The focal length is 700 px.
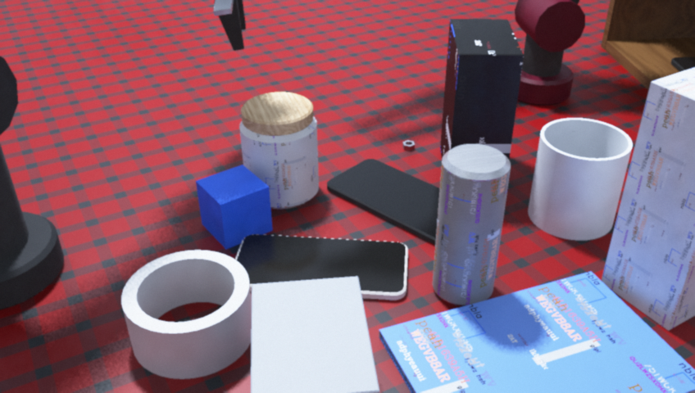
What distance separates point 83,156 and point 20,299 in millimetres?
259

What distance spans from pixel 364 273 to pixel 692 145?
28.4 centimetres

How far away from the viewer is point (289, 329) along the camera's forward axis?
0.468m

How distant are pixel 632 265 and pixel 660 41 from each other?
2.046ft

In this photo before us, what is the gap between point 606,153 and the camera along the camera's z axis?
695mm

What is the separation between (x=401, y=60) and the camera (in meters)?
1.057

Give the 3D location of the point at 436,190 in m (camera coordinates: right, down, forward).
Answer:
(0.094, -0.006, 0.737)

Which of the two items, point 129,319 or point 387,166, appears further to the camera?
point 387,166

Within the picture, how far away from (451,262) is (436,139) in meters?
0.301

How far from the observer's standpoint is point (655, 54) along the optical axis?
3.381 feet

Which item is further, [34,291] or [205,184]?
[205,184]

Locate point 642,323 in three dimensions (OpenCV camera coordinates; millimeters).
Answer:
(239, 103, 566)

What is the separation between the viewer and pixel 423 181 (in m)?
0.752

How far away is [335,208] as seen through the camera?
0.724 meters

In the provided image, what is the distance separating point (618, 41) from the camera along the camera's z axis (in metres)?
1.076

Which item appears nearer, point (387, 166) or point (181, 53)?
point (387, 166)

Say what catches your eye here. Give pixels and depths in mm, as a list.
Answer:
- mug [577, 182]: 642 mm
- phone [327, 261]: 638 mm
- block [234, 205]: 650 mm

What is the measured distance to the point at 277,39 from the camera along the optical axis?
1.132 m
